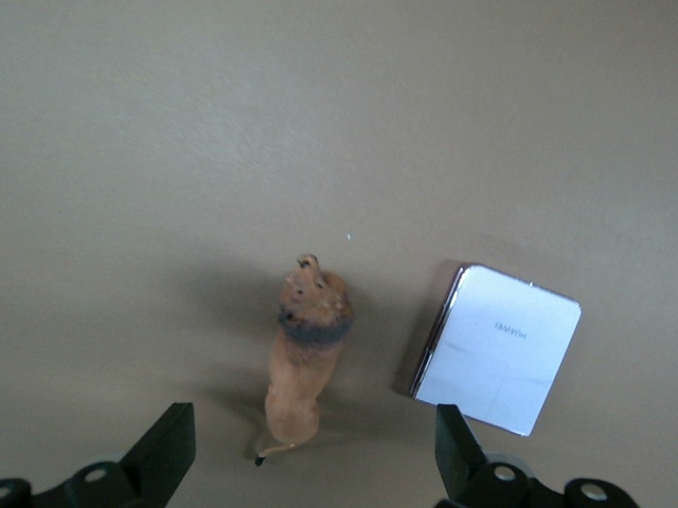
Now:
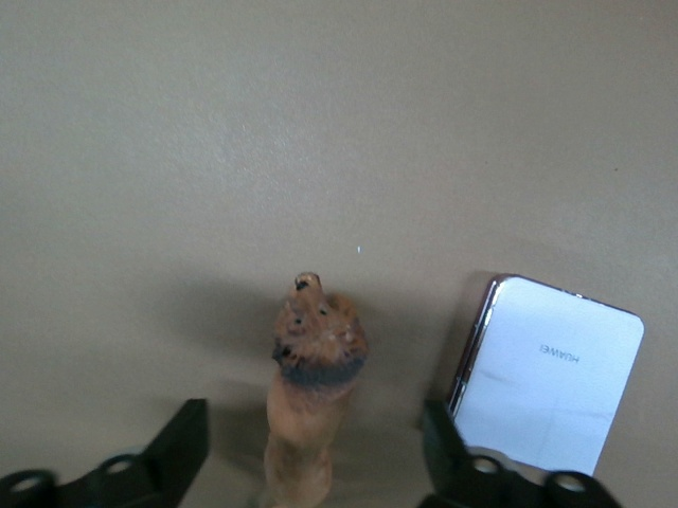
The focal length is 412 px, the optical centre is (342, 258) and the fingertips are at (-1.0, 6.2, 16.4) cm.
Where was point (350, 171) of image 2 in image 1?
[344, 170]
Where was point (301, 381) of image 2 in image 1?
[300, 339]
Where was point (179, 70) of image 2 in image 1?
[201, 75]
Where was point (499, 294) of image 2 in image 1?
[464, 279]
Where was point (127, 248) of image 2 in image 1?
[151, 227]
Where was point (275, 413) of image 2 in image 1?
[276, 366]
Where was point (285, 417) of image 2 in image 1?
[284, 369]
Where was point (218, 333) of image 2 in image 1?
[227, 303]
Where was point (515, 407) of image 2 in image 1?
[472, 373]
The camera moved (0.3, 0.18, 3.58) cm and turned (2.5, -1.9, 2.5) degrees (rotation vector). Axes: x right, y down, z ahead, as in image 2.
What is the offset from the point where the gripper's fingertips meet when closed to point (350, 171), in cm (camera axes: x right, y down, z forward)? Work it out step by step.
Match in image 1: (344, 170)
Lens distortion: small
Without the rotation = (344, 170) rotated by (-2.5, 1.9, -2.5) degrees = (354, 188)
Disparity in y = 188 - 171 = 17 px
Pixels from centre = 188 - 258 = -70 px
Depth = (focal length * move down - pixels from centre * move ahead) / disparity = (412 * 0.18 - (-70) * 3.58) / 17 = (74.16 - (-250.6)) / 17 = 324.76 / 17 = 19.1 cm
Right of the camera = (x - centre x) * depth / focal length = (350 - 342) * 19.1 / 412 = 0.4 cm
Down from the camera = (y - centre y) * depth / focal length = (171 - 258) * 19.1 / 412 = -4.0 cm
From the fingertips = (right, down, depth) - fingertips = (0.4, -4.0, 19.1) - (-1.0, 6.2, 16.4) = (1.4, -10.2, 2.7) cm
Is that point where the fingertips would close? no
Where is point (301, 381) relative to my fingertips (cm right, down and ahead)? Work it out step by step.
Match in image 1: (300, 339)
Lens distortion: small
Without the rotation = (300, 339) rotated by (-2.5, 1.9, -2.5) degrees = (317, 359)
Disparity in y = 359 - 381 = -22 px
Pixels from centre = 359 - 258 = 101 px
Depth = (focal length * move down - pixels from centre * move ahead) / disparity = (412 * 0.18 - 101 * 3.58) / (-22) = (74.16 - 361.58) / (-22) = -287.42 / (-22) = 13.1 cm
Right of the camera = (x - centre x) * depth / focal length = (301 - 342) * 13.1 / 412 = -1.3 cm
Down from the camera = (y - centre y) * depth / focal length = (381 - 258) * 13.1 / 412 = 3.9 cm
From the fingertips = (right, down, depth) - fingertips = (-1.3, 3.9, 13.1) - (-1.0, 6.2, 16.4) = (-0.3, -2.3, -3.3) cm
Is that point where the fingertips would close? no
